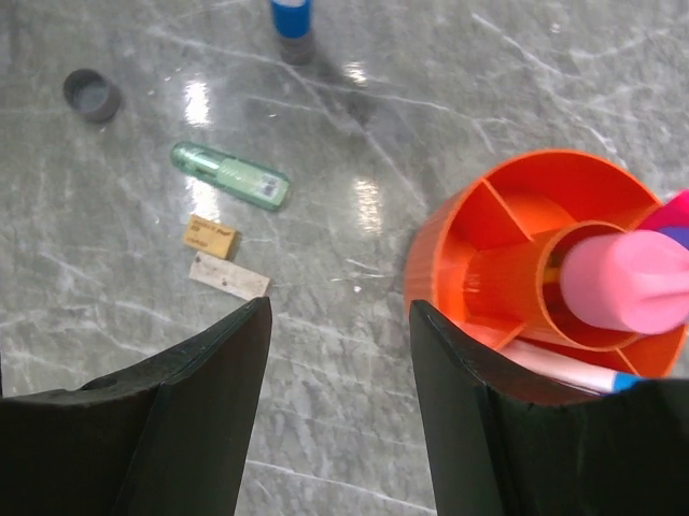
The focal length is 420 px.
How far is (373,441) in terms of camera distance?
0.308 meters

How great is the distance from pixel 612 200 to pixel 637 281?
4.43 inches

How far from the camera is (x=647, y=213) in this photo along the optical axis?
22.9 cm

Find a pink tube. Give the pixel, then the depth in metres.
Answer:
[628, 282], 0.163 metres

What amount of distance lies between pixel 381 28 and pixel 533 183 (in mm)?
165

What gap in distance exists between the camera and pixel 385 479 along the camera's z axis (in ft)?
1.010

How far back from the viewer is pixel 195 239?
0.294m

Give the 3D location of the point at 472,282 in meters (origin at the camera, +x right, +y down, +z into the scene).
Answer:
(0.078, 0.017, 0.278)

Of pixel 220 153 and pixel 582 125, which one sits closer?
pixel 220 153

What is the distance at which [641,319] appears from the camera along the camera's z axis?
0.544 ft

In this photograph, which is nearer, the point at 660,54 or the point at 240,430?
the point at 240,430

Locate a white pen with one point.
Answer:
(559,367)

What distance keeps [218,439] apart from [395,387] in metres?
0.229

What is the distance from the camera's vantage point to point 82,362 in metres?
0.298

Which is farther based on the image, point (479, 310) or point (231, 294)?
point (231, 294)

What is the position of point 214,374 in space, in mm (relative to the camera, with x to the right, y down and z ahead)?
(-31, 27, 95)

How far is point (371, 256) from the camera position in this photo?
31.4 centimetres

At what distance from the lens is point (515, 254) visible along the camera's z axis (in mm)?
230
